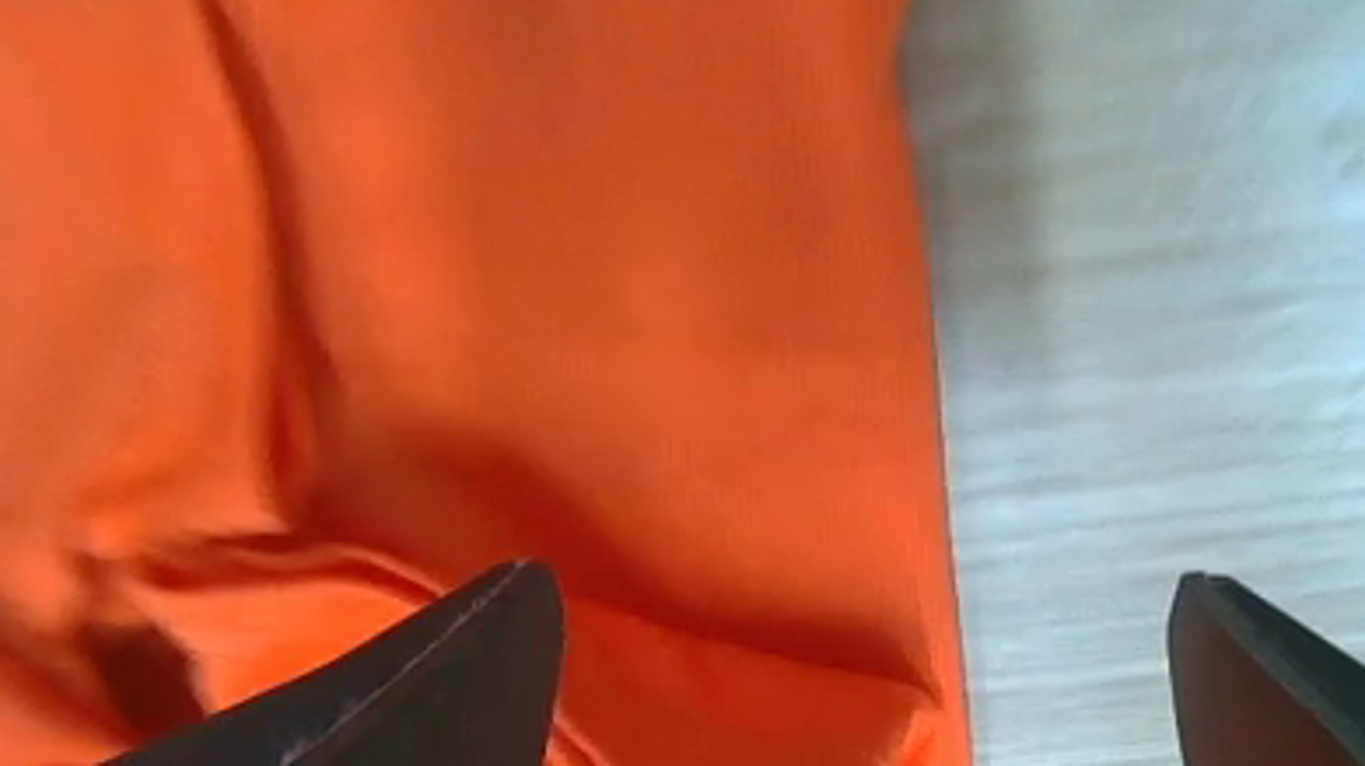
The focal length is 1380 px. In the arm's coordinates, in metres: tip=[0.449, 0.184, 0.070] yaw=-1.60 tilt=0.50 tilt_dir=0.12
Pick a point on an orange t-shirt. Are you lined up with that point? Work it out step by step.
Orange t-shirt: pixel (334, 176)
Spot straight below the gripper: (884, 447)
Offset right in the picture ≈ -0.072 m
Offset up in the picture ≈ 0.037 m
Picture right, in the arm's axes = (cos(yaw), sin(yaw)) = (cos(-1.60), sin(-1.60)) = (-0.029, -1.000)
Picture up, in the arm's axes = (-sin(yaw), cos(yaw)) = (1.000, -0.029)
Move = offset right × picture right + offset up × picture up = -0.072 × (-0.029, -1.000) + 0.037 × (1.000, -0.029) = (0.039, 0.071) m
New position = tip + move = (0.449, 0.184) + (0.039, 0.071) = (0.488, 0.255) m
Length of the move = √(0.039² + 0.071²) = 0.081 m
Lined up (within 0.02 m)? 0.081 ≥ 0.02, so no
